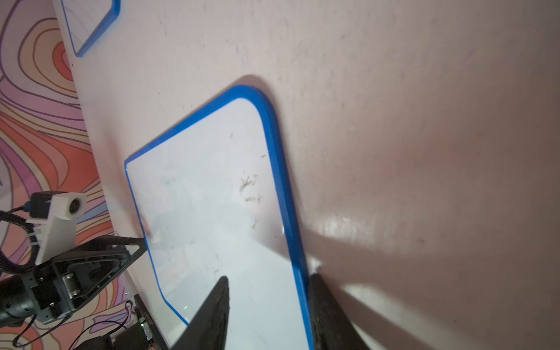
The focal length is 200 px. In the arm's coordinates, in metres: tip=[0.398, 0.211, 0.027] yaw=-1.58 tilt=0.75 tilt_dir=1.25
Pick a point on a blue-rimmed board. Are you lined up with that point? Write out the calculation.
Blue-rimmed board: pixel (208, 181)
Going straight down, the gripper lands at: (292, 268)
Offset right in the picture ~ -0.073 m
Offset up in the picture ~ 0.032 m
Picture right, in the arm's axes = (cos(yaw), sin(yaw)) = (cos(-1.58), sin(-1.58)) = (-0.009, -1.000)
Picture up, in the arm's axes = (-sin(yaw), cos(yaw)) = (1.000, -0.009)
Move = offset right * picture right + offset up * picture up = -0.073 * (-0.009, -1.000) + 0.032 * (1.000, -0.009) = (0.033, 0.073) m
Target = tip + move = (0.398, 0.211) + (0.033, 0.073) = (0.431, 0.284) m
Distance to move = sqrt(0.033**2 + 0.073**2) = 0.080 m
Lined up (within 0.02 m)? 0.080 >= 0.02, so no
